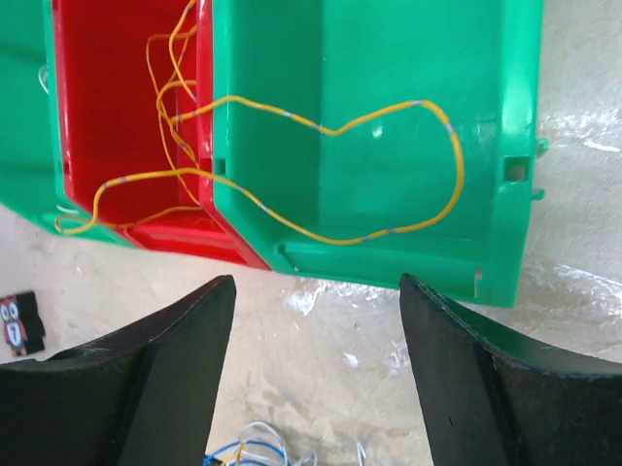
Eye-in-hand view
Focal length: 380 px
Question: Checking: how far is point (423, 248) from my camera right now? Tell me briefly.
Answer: 16.9 cm or so.

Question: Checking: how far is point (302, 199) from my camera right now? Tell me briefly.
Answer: 21.1 cm or so.

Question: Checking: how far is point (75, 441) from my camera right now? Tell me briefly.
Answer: 5.7 cm or so.

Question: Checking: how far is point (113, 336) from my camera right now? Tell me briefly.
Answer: 8.6 cm or so.

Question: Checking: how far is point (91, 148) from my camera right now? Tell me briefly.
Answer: 22.1 cm or so.

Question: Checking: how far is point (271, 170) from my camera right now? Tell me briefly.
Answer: 18.3 cm or so.

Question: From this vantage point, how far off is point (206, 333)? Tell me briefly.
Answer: Roughly 11.2 cm from the viewpoint.

